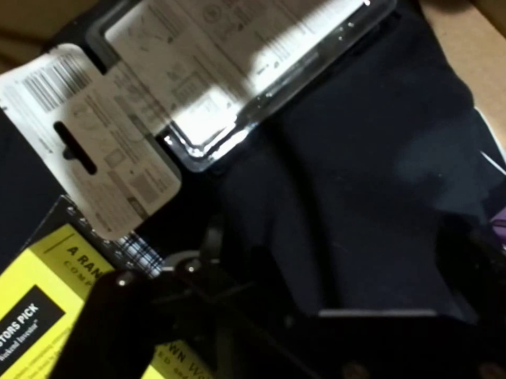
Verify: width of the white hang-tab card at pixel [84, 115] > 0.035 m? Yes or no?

yes

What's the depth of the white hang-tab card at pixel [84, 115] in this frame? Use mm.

176 mm

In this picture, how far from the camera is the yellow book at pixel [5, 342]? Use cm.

19.5 cm

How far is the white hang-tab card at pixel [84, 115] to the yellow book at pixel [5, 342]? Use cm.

12.3 cm

